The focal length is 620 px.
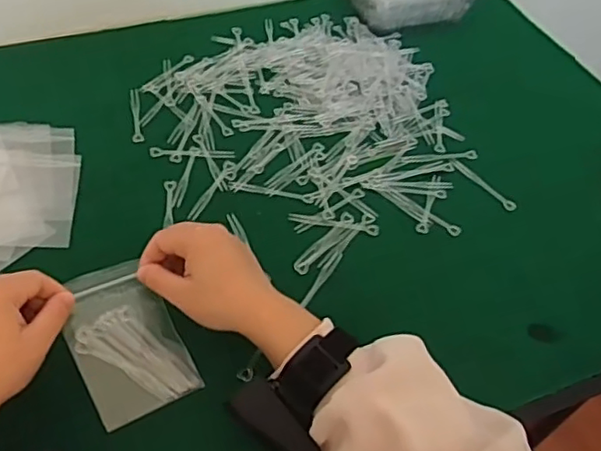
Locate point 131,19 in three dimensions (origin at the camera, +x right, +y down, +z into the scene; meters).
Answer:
(-0.211, -0.251, 0.789)

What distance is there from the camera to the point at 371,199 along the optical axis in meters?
0.627

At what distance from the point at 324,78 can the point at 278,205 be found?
0.197 m

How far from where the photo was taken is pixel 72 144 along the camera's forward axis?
0.627 metres

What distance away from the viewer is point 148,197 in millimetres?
593

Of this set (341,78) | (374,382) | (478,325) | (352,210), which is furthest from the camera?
(341,78)

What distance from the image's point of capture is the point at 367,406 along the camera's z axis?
0.394m

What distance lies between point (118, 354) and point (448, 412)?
0.247m

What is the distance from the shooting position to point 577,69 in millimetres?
806

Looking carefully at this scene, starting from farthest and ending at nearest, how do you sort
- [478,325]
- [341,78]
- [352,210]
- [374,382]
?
[341,78] → [352,210] → [478,325] → [374,382]

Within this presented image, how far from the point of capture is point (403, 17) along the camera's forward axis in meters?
0.805

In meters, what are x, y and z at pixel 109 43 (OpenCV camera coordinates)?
(-0.232, -0.217, 0.764)

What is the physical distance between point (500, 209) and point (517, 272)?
0.079 m

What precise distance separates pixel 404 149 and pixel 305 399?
13.36 inches

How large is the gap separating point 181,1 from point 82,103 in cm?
22.3

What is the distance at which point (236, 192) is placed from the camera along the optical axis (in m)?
0.613

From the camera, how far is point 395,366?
0.419 meters

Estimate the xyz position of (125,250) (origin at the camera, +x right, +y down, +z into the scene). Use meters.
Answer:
(-0.157, 0.023, 0.548)

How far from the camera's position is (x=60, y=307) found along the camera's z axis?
1.468 ft

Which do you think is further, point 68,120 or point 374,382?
point 68,120

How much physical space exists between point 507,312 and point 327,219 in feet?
0.604

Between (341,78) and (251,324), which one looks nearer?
(251,324)

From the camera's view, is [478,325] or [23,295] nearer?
[23,295]
